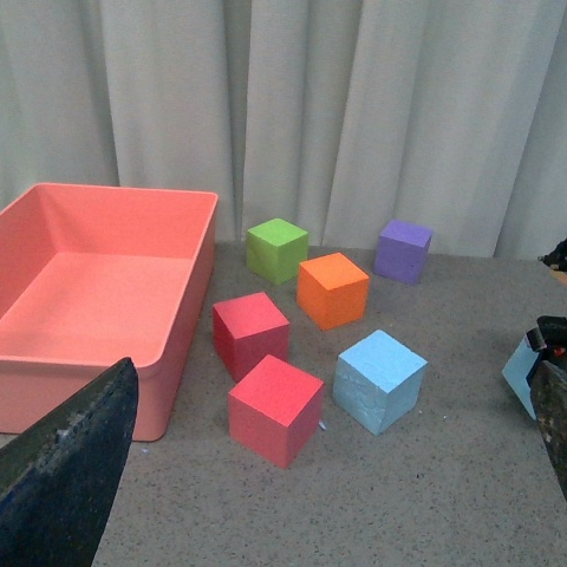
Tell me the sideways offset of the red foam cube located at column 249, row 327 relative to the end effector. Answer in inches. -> left by 1.8
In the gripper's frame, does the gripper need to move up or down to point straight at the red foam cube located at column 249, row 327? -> down
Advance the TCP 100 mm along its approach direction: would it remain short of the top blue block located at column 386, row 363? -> Yes
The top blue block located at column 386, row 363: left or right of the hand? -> right
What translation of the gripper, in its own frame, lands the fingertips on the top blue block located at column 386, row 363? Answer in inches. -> right by 3.1; down by 8.0; forward by 10.2
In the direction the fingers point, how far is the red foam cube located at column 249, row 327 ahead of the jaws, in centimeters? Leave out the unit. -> 30.0
